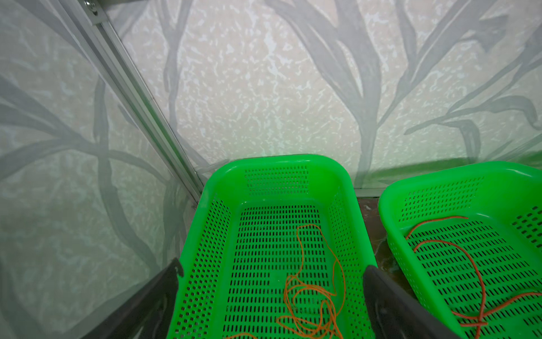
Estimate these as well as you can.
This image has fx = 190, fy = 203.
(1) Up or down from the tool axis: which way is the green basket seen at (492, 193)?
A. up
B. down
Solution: B
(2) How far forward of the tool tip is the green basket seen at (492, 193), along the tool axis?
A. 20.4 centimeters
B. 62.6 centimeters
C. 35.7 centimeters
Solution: A
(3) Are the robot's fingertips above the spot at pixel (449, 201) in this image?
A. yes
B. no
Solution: B
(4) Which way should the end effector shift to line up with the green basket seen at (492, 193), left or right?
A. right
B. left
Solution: A
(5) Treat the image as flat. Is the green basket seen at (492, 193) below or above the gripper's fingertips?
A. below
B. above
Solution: B
